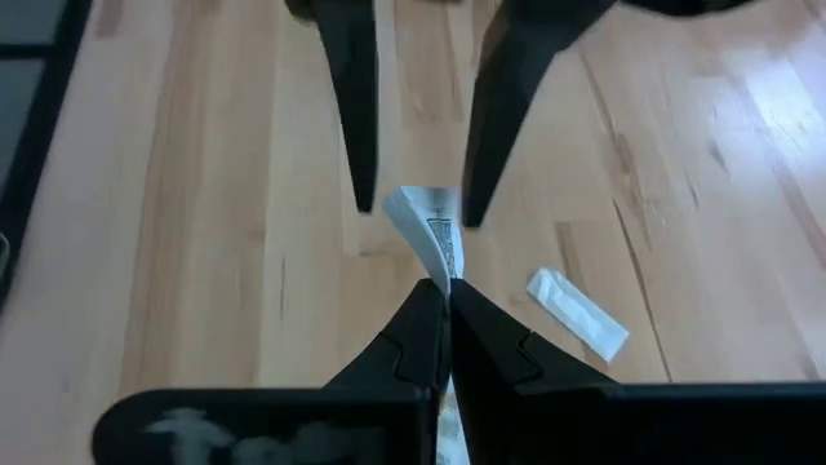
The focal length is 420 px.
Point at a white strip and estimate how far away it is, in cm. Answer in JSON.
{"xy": [551, 289], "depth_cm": 24.6}
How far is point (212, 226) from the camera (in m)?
0.252
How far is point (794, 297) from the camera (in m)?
0.250
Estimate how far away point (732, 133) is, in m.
0.296
